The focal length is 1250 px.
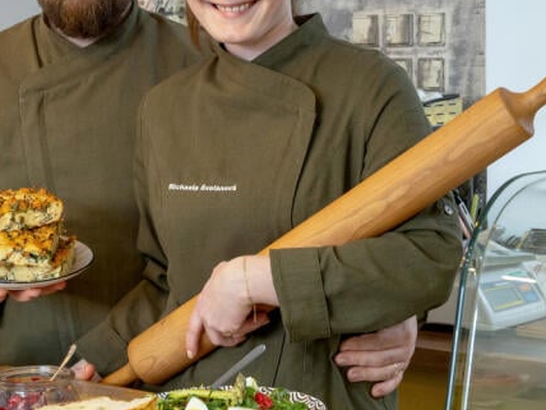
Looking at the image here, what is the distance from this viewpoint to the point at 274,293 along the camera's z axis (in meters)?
1.95

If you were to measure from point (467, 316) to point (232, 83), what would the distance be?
1009 millimetres

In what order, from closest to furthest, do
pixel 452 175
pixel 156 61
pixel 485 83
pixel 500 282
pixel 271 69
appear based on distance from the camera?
pixel 500 282 → pixel 452 175 → pixel 271 69 → pixel 156 61 → pixel 485 83

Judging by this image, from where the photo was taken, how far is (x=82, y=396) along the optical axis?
2.02 meters

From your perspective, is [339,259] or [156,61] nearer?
[339,259]

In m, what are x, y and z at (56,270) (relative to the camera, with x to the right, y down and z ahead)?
(-0.37, 0.11, 2.13)

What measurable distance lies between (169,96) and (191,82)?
0.17ft

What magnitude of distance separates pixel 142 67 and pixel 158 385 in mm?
669

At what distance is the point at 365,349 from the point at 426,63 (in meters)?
3.52

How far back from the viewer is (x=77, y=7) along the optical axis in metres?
2.44

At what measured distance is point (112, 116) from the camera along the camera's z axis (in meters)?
2.48

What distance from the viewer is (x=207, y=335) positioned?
2.06 metres

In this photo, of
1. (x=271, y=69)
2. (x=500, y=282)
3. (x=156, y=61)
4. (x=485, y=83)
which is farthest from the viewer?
(x=485, y=83)

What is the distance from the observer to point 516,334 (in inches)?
50.2

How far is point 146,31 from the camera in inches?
101

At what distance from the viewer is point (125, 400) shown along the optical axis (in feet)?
6.19

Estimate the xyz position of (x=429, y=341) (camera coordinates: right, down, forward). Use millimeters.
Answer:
(662, 578, 5311)

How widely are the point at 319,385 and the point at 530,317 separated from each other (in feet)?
2.98

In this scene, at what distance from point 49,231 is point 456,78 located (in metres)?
3.58

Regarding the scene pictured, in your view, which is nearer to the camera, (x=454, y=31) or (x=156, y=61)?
(x=156, y=61)

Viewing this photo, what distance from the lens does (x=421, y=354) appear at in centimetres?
527

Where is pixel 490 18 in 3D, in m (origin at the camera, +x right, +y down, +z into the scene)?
(0.93, -0.80, 5.31)

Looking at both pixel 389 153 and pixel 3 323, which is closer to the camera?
pixel 389 153
